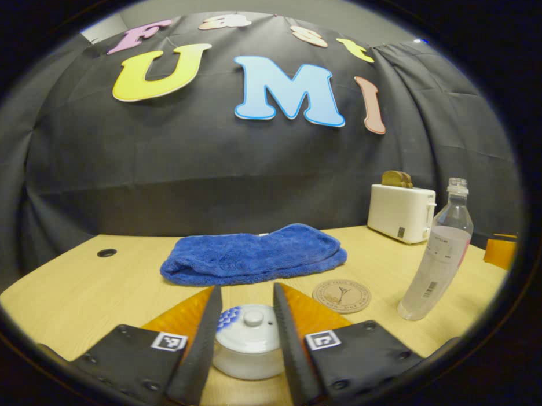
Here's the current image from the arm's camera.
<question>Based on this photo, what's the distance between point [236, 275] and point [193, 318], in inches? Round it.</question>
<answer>I get 9 inches.</answer>
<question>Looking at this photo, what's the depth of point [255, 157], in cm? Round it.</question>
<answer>It's about 52 centimetres away.</answer>
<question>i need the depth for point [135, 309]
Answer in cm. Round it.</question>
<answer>Looks like 17 centimetres.</answer>
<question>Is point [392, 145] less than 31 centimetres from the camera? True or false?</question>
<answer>false</answer>
